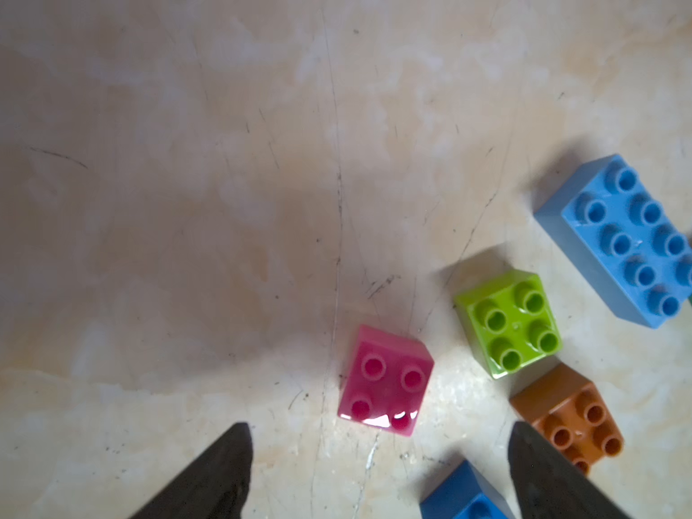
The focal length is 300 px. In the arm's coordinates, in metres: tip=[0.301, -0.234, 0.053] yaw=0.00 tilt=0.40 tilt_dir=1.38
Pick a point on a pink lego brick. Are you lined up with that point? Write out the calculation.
Pink lego brick: pixel (393, 363)
Where the gripper would land: (374, 401)
Error right in the image ≈ 0.008 m
Error up in the image ≈ 0.014 m
Image right, in the arm's axes = (cos(yaw), sin(yaw)) = (cos(0.00), sin(0.00)) = (1.000, 0.000)
Image up, in the arm's axes = (-sin(yaw), cos(yaw)) = (0.000, 1.000)
Move = error right × image right + error up × image up = 0.008 × (1.000, 0.000) + 0.014 × (0.000, 1.000) = (0.008, 0.014) m
New position = tip + move = (0.301, -0.234) + (0.008, 0.014) = (0.309, -0.220) m
Length of the move = √(0.008² + 0.014²) = 0.016 m
Lined up (within 0.02 m)? 0.016 < 0.02, so yes
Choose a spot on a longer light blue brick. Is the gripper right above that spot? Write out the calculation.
Longer light blue brick: pixel (609, 226)
Where the gripper would land: (374, 401)
Error right in the image ≈ 0.093 m
Error up in the image ≈ 0.063 m
Image right, in the arm's axes = (cos(yaw), sin(yaw)) = (cos(0.00), sin(0.00)) = (1.000, 0.000)
Image up, in the arm's axes = (-sin(yaw), cos(yaw)) = (0.000, 1.000)
Move = error right × image right + error up × image up = 0.093 × (1.000, 0.000) + 0.063 × (0.000, 1.000) = (0.093, 0.063) m
New position = tip + move = (0.301, -0.234) + (0.093, 0.063) = (0.394, -0.171) m
Length of the move = √(0.093² + 0.063²) = 0.112 m
Lined up (within 0.02 m)? 0.112 ≥ 0.02, so no
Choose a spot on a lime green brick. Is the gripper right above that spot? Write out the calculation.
Lime green brick: pixel (504, 310)
Where the gripper would land: (374, 401)
Error right in the image ≈ 0.052 m
Error up in the image ≈ 0.032 m
Image right, in the arm's axes = (cos(yaw), sin(yaw)) = (cos(0.00), sin(0.00)) = (1.000, 0.000)
Image up, in the arm's axes = (-sin(yaw), cos(yaw)) = (0.000, 1.000)
Move = error right × image right + error up × image up = 0.052 × (1.000, 0.000) + 0.032 × (0.000, 1.000) = (0.052, 0.032) m
New position = tip + move = (0.301, -0.234) + (0.052, 0.032) = (0.353, -0.202) m
Length of the move = √(0.052² + 0.032²) = 0.061 m
Lined up (within 0.02 m)? 0.061 ≥ 0.02, so no
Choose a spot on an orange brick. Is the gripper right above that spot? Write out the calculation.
Orange brick: pixel (561, 403)
Where the gripper would land: (374, 401)
Error right in the image ≈ 0.078 m
Error up in the image ≈ -0.006 m
Image right, in the arm's axes = (cos(yaw), sin(yaw)) = (cos(0.00), sin(0.00)) = (1.000, 0.000)
Image up, in the arm's axes = (-sin(yaw), cos(yaw)) = (0.000, 1.000)
Move = error right × image right + error up × image up = 0.078 × (1.000, 0.000) + (-0.006) × (0.000, 1.000) = (0.078, -0.006) m
New position = tip + move = (0.301, -0.234) + (0.078, -0.006) = (0.379, -0.240) m
Length of the move = √(0.078² + (-0.006)²) = 0.078 m
Lined up (within 0.02 m)? 0.078 ≥ 0.02, so no
